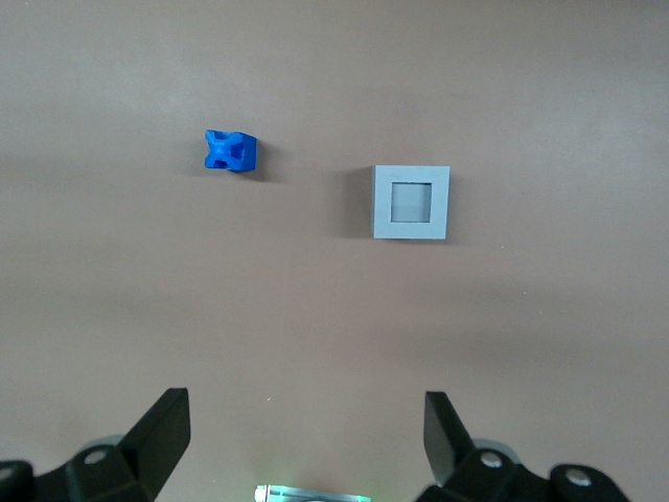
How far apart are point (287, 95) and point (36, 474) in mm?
742

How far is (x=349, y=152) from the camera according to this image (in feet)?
1.845

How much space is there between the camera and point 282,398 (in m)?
0.639

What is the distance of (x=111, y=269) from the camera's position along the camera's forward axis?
0.599 metres

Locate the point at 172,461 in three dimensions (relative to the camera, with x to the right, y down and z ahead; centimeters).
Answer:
(-5.2, 6.6, 12.4)

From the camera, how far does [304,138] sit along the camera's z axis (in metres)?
0.559

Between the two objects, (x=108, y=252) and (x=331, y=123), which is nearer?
(x=331, y=123)

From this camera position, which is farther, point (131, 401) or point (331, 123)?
point (131, 401)

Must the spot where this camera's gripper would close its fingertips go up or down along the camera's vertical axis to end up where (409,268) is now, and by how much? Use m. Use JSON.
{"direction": "up", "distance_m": 0.029}

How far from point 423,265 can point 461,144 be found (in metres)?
0.178

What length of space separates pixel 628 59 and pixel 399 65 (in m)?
0.307

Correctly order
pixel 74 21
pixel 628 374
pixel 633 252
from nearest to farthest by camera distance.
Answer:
1. pixel 74 21
2. pixel 633 252
3. pixel 628 374

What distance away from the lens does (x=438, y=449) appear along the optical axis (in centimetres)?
12.3

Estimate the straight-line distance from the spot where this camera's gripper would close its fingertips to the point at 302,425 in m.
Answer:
0.546

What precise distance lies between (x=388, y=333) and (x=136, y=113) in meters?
0.480

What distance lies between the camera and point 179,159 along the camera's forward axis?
56.6cm

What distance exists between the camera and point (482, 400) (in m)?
0.637

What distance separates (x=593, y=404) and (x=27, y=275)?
35.43 inches

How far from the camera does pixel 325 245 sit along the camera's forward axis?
58.9 cm

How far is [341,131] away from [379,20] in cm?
15.1

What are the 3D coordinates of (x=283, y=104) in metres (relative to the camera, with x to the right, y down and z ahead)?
(-0.076, -0.202, 0.550)

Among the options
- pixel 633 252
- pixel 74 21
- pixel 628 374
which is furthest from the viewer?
pixel 628 374

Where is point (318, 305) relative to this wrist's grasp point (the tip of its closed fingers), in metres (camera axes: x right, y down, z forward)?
(-0.022, 0.028, 0.453)

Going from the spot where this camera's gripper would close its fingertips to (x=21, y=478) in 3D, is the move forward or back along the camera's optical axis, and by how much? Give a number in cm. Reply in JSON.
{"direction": "back", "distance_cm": 6.7}

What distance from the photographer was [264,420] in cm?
64.8

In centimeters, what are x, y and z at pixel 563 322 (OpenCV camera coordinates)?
(34.3, 10.8, 61.0)

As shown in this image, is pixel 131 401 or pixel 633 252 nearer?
pixel 633 252
